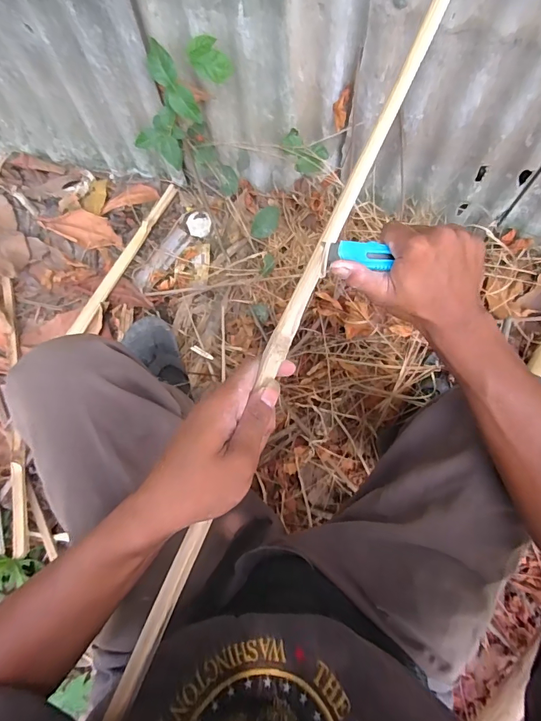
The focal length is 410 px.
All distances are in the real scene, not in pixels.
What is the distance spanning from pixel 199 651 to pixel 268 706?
76 mm

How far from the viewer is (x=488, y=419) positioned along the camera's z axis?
0.328 m

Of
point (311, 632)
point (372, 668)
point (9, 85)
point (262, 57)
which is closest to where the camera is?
point (372, 668)

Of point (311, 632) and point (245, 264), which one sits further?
point (245, 264)

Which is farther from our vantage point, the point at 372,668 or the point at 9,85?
the point at 9,85

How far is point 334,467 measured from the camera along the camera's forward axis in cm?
76.3

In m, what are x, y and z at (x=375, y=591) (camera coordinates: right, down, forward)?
(0.111, 0.238, 0.446)

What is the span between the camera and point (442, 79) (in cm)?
59.0

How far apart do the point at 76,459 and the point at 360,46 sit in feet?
2.255

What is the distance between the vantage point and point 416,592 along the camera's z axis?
411mm

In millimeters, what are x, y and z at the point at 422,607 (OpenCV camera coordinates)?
(147, 234, 410)

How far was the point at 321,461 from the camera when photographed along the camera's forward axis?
76.6 centimetres

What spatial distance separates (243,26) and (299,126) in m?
0.195

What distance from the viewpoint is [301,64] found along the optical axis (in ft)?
2.160

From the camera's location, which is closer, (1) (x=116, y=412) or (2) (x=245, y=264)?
(1) (x=116, y=412)

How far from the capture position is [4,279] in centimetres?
90.1

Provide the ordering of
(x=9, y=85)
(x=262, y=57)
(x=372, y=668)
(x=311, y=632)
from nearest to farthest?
(x=372, y=668) < (x=311, y=632) < (x=262, y=57) < (x=9, y=85)

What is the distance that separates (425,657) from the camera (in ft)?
1.365

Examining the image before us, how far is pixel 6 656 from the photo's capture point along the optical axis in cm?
30.5

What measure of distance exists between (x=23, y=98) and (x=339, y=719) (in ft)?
3.528

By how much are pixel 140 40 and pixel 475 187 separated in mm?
648

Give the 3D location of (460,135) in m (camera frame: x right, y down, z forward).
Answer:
(0.331, -0.393, 0.676)

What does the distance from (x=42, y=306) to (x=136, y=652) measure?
0.805 m
